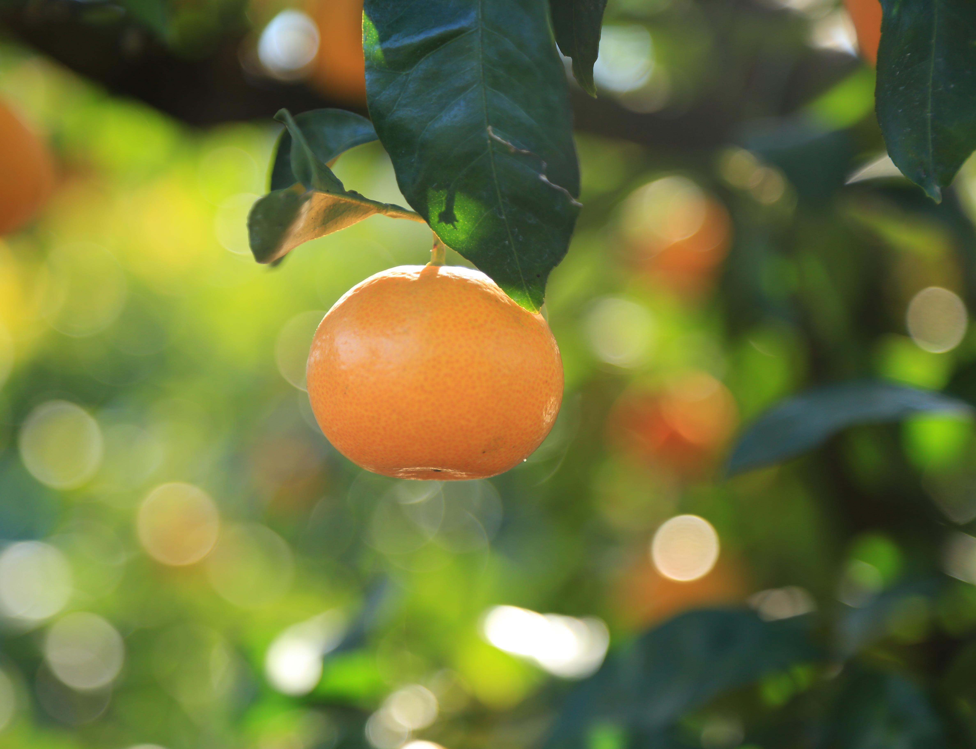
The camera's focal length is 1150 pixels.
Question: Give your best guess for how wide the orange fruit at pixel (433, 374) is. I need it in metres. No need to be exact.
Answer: 0.06 m.

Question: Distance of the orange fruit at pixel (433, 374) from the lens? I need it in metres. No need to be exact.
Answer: 0.28 m.

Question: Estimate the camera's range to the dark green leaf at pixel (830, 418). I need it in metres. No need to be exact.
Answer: 0.40 m.

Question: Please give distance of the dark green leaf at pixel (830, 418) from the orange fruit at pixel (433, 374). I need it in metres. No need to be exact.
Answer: 0.18 m.

